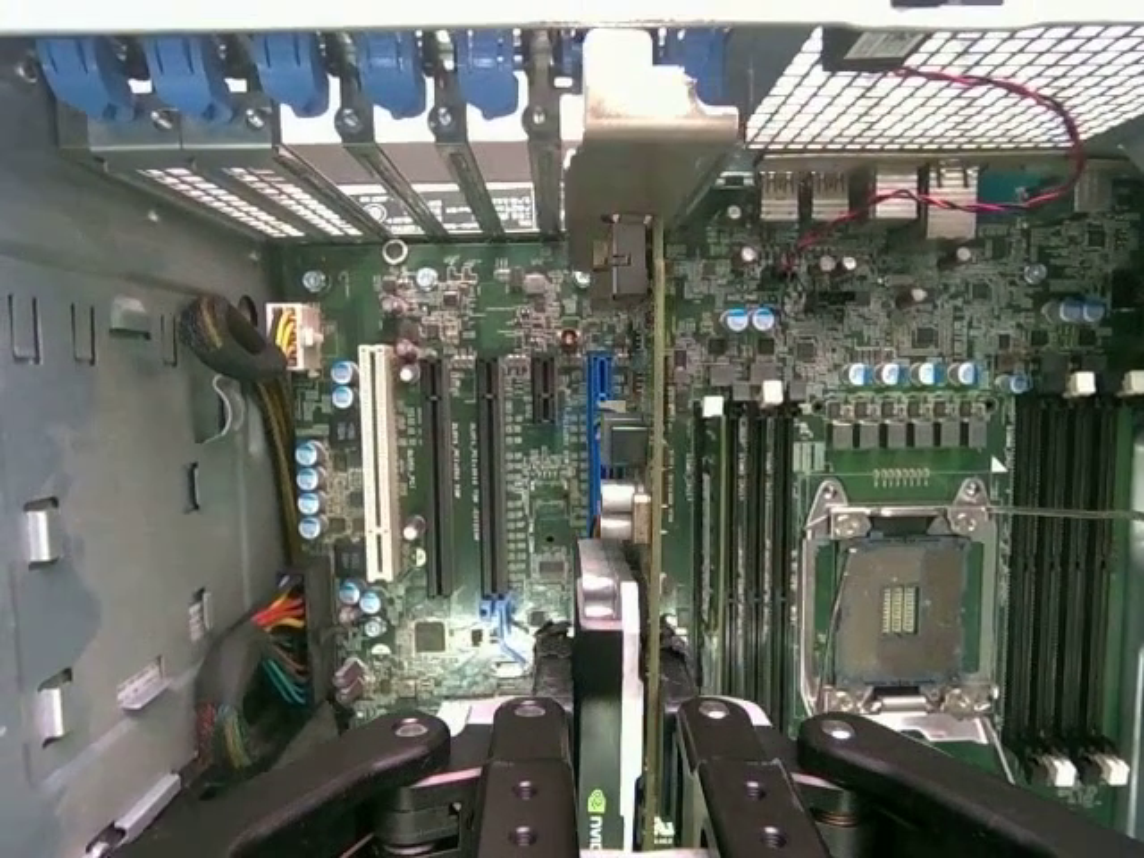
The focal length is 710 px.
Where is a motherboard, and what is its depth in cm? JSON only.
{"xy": [900, 406], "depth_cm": 26.5}
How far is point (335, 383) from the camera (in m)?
0.26
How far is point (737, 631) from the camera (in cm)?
27.0
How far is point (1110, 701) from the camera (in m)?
0.27
